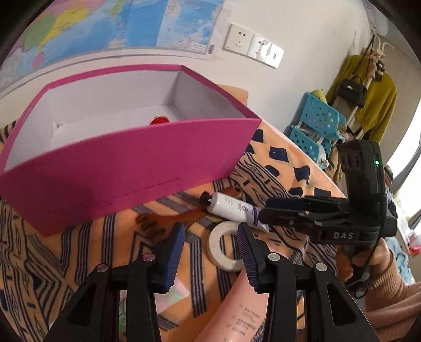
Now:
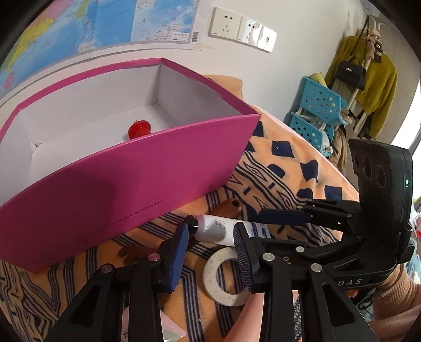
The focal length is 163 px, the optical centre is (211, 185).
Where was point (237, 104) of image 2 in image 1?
[242, 110]
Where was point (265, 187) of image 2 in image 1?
[262, 182]
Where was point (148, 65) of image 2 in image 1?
[169, 70]
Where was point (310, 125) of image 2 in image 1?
[308, 138]
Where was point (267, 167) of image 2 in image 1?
[264, 167]
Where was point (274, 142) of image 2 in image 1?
[272, 148]
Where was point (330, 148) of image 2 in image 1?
[326, 161]
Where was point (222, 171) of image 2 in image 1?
[226, 165]
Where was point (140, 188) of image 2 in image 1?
[169, 161]
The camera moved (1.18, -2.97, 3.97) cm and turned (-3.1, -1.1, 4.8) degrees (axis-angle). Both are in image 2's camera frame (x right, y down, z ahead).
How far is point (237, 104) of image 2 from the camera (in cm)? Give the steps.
Same point in image 1: (242, 110)
Lens distortion: too large to triangulate
Estimated depth: about 14.9 cm
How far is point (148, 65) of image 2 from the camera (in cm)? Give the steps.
Same point in image 1: (169, 70)
Lens distortion: too large to triangulate
Estimated depth: about 21.7 cm
